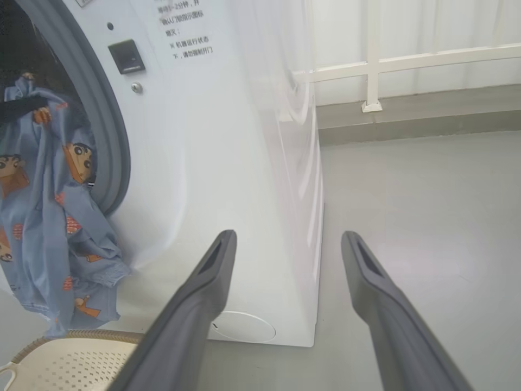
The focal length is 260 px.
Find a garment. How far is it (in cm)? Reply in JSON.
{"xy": [58, 251], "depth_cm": 29.8}
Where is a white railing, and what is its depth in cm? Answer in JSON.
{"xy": [376, 65], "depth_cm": 97.1}
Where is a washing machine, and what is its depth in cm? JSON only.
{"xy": [186, 72], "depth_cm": 18.6}
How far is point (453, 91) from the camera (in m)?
1.059
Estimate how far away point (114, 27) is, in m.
0.191
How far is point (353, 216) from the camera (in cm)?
71.4
